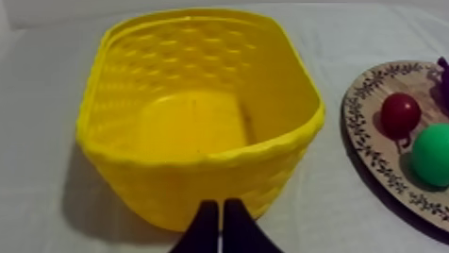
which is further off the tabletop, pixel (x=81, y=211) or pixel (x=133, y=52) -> Pixel (x=133, y=52) is higher.
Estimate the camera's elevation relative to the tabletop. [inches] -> It's 11.3 inches up.
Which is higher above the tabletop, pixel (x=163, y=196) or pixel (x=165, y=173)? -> It's pixel (x=165, y=173).
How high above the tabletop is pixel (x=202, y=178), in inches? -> It's 3.8 inches up.
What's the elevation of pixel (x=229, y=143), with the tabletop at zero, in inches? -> It's 0.0 inches up.
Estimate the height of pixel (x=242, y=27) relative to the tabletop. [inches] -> Its height is 3.5 inches.
